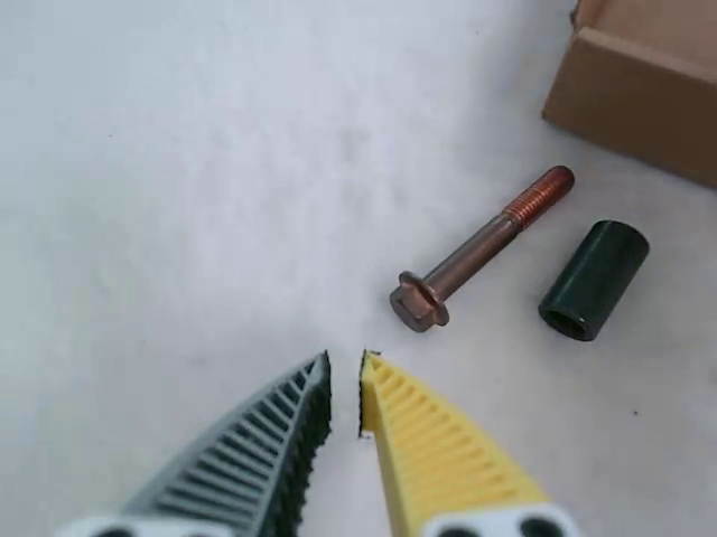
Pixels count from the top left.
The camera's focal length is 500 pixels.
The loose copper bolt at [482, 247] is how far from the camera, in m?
0.155

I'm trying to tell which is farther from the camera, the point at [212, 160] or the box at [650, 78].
point at [212, 160]

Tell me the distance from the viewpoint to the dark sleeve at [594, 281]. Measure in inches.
5.6

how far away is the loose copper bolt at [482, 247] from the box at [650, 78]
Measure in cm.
6.3

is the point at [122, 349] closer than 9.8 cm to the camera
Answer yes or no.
No

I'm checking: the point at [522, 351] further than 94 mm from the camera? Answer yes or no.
Yes

